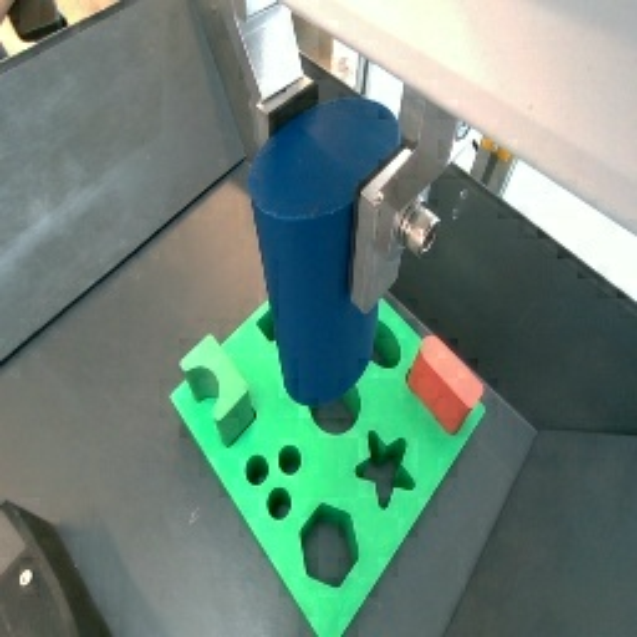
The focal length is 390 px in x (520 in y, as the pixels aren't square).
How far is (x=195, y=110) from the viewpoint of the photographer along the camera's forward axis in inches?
22.15

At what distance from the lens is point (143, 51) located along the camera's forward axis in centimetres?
52.2

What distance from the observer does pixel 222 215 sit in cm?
56.1

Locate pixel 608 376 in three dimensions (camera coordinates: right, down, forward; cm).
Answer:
(28.3, 4.2, 36.6)

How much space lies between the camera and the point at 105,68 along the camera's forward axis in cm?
49.9

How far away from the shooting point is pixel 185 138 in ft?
1.824

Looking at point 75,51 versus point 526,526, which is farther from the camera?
point 75,51

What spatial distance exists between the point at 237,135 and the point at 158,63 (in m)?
0.130

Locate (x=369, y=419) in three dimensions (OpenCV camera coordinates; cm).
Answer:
(5.8, 7.6, 38.7)

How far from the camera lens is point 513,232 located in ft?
1.250

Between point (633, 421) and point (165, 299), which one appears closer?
point (633, 421)

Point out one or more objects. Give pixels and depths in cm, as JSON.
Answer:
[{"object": "board", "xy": [347, 493], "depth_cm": 35.7}]

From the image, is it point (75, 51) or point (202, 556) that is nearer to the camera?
point (202, 556)

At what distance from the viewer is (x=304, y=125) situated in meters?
0.137

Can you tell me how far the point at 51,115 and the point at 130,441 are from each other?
1.035 feet

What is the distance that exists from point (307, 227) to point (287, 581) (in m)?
0.282

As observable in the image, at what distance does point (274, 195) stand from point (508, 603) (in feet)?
1.173

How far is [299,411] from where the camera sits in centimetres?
38.8
